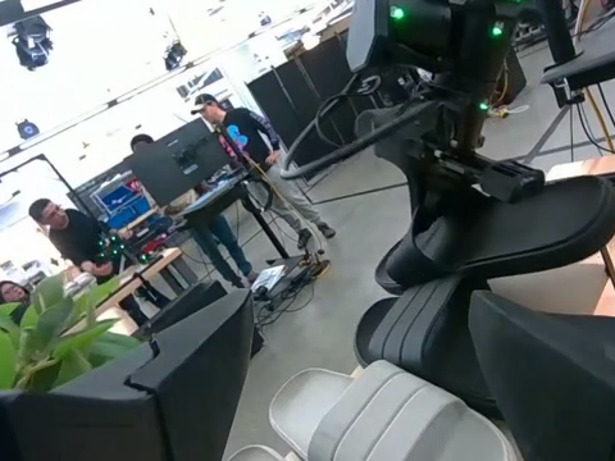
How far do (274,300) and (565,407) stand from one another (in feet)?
10.588

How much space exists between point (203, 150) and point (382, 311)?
2.955 metres

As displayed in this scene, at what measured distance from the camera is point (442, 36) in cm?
31.6

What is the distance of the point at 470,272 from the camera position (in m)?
0.350

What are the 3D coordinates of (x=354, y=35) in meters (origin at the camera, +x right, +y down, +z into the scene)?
(0.039, -0.161, 0.341)

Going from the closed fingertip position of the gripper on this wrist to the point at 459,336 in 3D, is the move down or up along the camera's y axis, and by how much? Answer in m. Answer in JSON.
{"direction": "down", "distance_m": 0.068}

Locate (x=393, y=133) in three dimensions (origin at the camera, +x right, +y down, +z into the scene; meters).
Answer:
(0.073, -0.082, 0.350)

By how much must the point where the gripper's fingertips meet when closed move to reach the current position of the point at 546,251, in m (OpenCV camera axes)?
(0.166, -0.004, 0.197)

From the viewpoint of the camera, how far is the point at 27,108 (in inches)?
144.77

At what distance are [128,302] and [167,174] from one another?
3.058ft

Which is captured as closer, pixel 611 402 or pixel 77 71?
pixel 611 402

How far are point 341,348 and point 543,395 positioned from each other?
7.605ft

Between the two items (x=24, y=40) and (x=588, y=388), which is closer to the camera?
(x=588, y=388)

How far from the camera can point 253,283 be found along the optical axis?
11.547 feet

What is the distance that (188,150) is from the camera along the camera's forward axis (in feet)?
10.230

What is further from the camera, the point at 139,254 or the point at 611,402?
the point at 139,254

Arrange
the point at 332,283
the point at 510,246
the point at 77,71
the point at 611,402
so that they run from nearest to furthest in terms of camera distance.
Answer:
the point at 611,402, the point at 510,246, the point at 332,283, the point at 77,71

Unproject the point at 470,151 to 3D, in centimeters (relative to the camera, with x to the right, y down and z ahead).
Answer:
(14.7, -7.1, 36.8)

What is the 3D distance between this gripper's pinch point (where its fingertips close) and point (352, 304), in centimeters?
257.7

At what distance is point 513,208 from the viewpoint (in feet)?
1.211

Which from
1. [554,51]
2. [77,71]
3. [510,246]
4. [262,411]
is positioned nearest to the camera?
[510,246]

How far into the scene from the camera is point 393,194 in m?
3.896

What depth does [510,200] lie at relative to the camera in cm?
34.4

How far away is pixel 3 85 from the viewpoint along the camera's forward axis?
3.604m

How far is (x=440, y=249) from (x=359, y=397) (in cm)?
15.7

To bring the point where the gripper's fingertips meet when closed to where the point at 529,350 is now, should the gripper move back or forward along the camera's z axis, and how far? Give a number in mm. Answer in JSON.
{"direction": "back", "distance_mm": 31}

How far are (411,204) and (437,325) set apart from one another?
0.141 m
